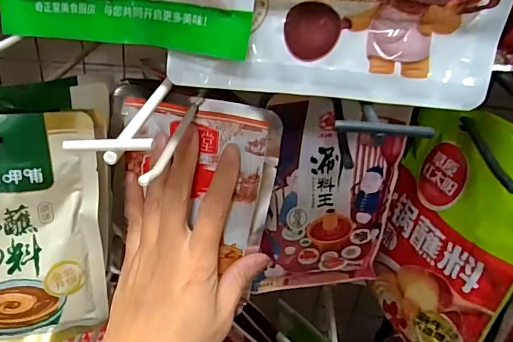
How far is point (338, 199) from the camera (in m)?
0.347
